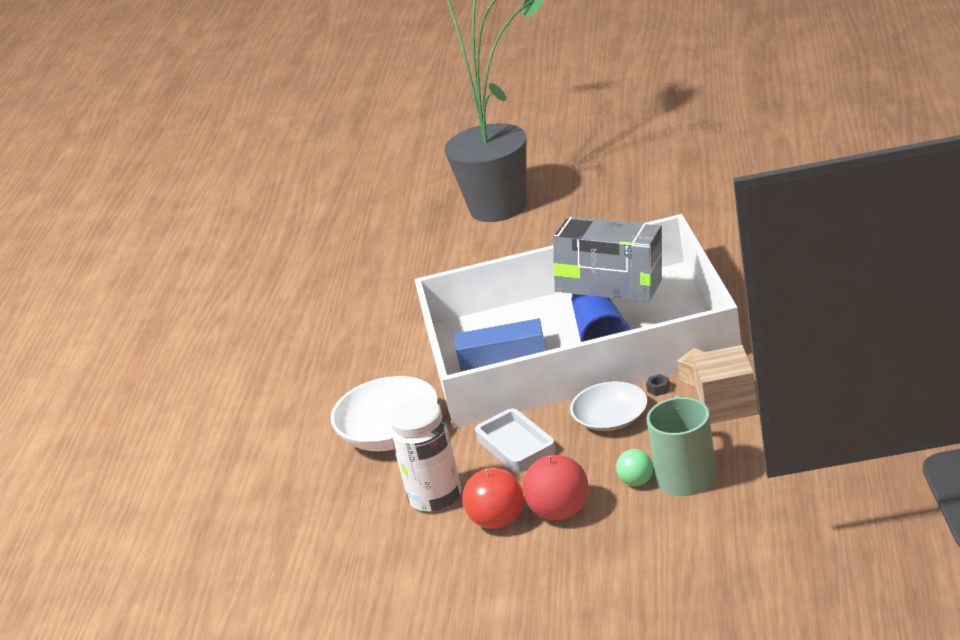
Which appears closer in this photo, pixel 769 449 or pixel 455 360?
pixel 769 449

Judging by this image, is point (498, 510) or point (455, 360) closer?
point (498, 510)

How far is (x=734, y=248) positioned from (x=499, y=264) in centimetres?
33.8

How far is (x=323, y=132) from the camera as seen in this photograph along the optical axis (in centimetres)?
291.3

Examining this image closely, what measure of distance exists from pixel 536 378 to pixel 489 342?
0.123 m

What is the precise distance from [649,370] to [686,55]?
3.212 ft

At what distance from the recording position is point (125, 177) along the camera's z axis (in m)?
2.905

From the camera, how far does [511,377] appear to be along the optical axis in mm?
2068

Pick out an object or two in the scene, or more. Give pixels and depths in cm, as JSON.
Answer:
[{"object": "bowl", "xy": [608, 405], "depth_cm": 206.6}, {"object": "nut", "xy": [658, 385], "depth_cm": 206.6}]

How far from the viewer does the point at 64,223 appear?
9.168 ft

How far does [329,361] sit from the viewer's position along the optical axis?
2278mm

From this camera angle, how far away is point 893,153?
1.565 metres

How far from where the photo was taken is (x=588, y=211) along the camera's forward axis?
250.0cm

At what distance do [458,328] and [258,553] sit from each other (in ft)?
1.584

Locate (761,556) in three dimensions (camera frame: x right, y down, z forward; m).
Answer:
(0.304, 0.256, 1.789)

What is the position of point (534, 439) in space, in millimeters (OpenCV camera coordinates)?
(67, 147, 2036)

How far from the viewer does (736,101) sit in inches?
107.12
